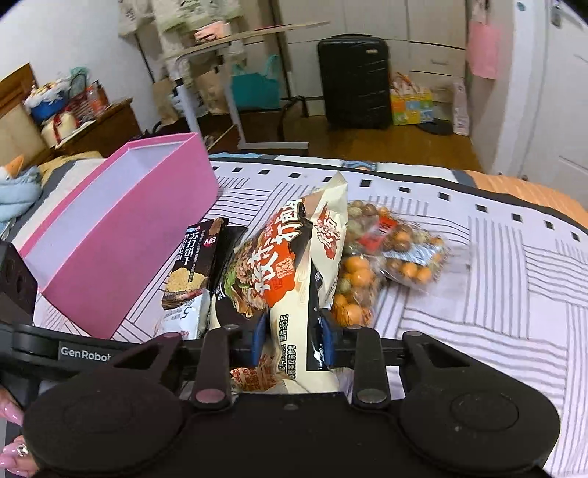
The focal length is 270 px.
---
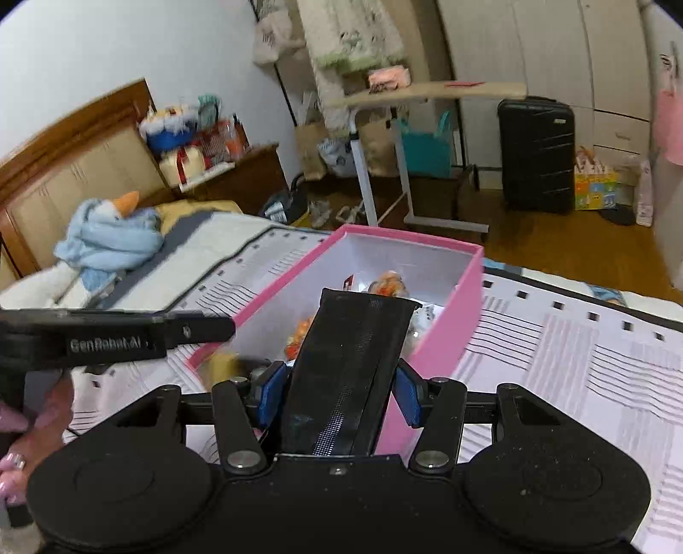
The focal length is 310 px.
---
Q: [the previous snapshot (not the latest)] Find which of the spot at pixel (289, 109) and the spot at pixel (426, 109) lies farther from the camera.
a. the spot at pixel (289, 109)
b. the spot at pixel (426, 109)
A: a
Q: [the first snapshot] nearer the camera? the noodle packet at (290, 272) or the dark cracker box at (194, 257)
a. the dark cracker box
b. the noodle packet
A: b
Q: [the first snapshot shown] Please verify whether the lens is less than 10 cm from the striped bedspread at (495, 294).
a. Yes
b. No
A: b
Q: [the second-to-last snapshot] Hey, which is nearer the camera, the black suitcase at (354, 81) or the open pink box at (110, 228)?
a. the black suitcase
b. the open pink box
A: b
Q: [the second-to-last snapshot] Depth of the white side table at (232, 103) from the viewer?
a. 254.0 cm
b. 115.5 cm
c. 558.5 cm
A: b
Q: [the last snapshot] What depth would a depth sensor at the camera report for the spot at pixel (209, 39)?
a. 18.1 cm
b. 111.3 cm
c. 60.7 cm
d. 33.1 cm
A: b
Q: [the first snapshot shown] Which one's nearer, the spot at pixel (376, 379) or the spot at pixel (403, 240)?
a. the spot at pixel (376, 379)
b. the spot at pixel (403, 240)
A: a
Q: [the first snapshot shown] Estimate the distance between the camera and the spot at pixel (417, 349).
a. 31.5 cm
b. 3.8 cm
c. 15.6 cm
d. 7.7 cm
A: d
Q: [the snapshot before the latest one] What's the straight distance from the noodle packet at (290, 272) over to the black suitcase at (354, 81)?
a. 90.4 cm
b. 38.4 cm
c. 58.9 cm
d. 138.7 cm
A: d
